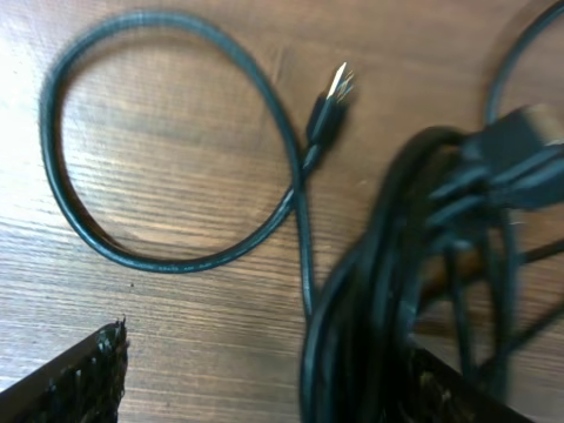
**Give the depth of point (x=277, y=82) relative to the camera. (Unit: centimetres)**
16.7 centimetres

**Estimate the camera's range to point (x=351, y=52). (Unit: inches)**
6.8 inches

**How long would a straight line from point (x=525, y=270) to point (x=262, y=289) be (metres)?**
0.128 metres

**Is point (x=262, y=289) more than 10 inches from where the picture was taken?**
No

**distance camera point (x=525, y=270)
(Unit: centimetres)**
19.1 centimetres

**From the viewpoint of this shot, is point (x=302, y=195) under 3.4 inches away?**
No

